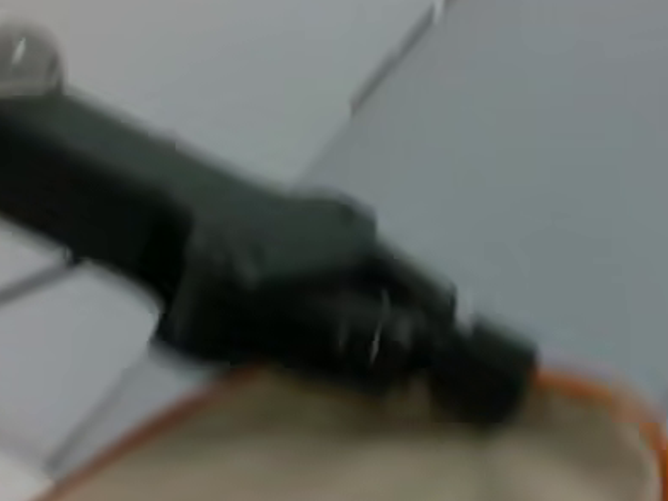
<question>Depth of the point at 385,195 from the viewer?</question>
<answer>794mm</answer>
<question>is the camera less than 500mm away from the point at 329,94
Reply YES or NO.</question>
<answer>NO</answer>
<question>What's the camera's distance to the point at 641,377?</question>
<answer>620mm</answer>
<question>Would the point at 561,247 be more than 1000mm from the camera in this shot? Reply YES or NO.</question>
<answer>NO</answer>
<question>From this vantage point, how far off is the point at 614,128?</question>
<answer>705mm</answer>
